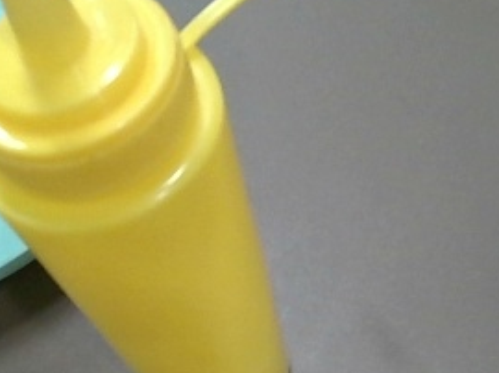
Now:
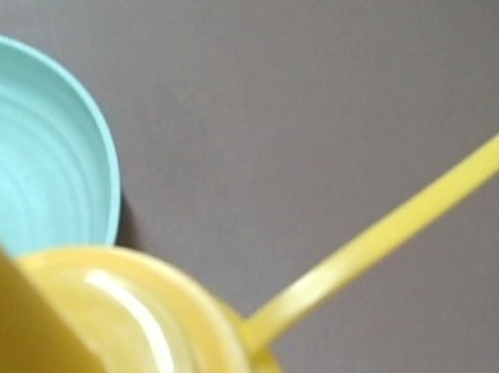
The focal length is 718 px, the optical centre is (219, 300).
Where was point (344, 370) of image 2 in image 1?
[334, 185]
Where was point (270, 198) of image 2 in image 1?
[271, 60]
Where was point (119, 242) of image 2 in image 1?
hidden
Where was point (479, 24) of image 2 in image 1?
out of view
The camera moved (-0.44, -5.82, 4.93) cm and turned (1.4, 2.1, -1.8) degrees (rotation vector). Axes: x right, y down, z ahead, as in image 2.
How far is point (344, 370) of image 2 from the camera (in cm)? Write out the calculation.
Same point in image 1: (334, 185)
Lens distortion: small
Without the rotation = (334, 185) rotated by (-1.4, -2.1, 1.8) degrees = (310, 207)
Parallax in y = 207 - 370 = -163 px
Pixels from centre = 207 - 300 = -93 px
Depth = (focal length · move down - pixels from centre · move ahead) / parallax = (718 · (-5.82) - (-93) · 4.93) / (-163) = (-4178.76 - (-458.49)) / (-163) = -3720.27 / (-163) = 22.8 cm
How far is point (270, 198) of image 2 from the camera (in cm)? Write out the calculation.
Same point in image 1: (271, 60)
Lens distortion: small
Without the rotation = (271, 60) rotated by (-1.4, -2.1, 1.8) degrees = (251, 81)
Parallax in y = 81 - 198 = -117 px
Pixels from centre = 81 - 300 = -219 px
Depth = (focal length · move down - pixels from centre · move ahead) / parallax = (718 · (-5.82) - (-219) · 4.93) / (-117) = (-4178.76 - (-1079.67)) / (-117) = -3099.09 / (-117) = 26.5 cm
